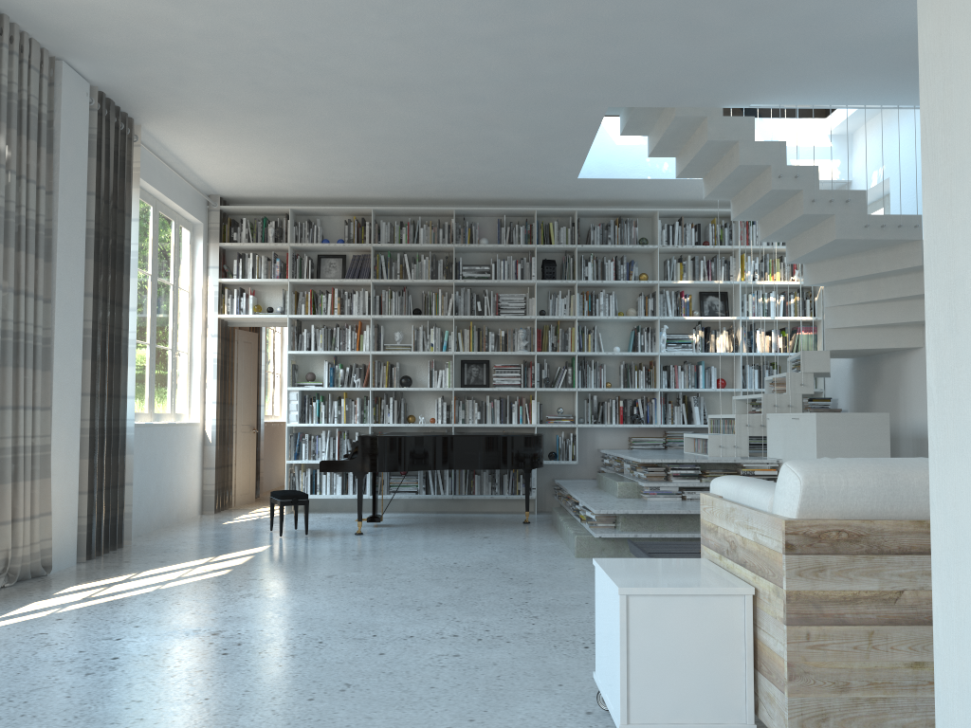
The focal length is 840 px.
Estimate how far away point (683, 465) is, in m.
6.67
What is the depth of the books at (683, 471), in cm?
663.3
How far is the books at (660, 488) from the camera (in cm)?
652.0
